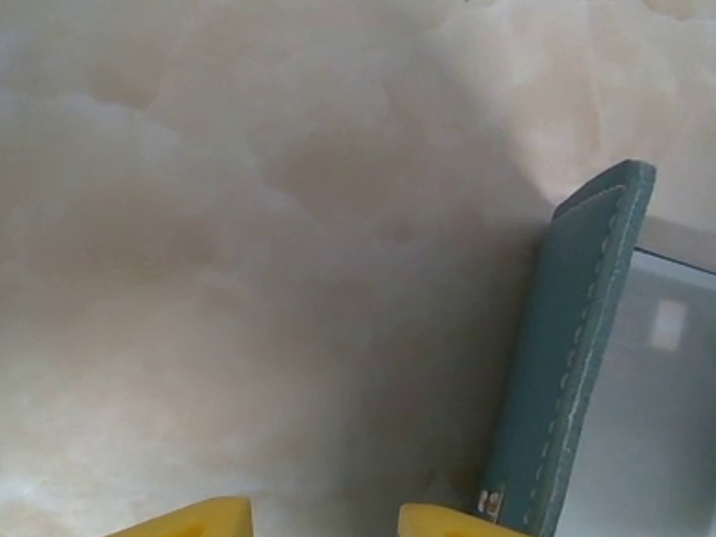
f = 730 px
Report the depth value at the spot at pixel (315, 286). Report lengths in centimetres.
14.0

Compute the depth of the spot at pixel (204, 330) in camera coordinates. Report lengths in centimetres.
13.0

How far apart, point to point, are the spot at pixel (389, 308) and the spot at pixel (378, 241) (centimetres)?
1.4

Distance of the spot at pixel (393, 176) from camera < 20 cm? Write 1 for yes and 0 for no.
1

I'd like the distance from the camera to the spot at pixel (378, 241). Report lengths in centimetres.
14.6

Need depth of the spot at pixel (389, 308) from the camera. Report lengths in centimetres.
14.9

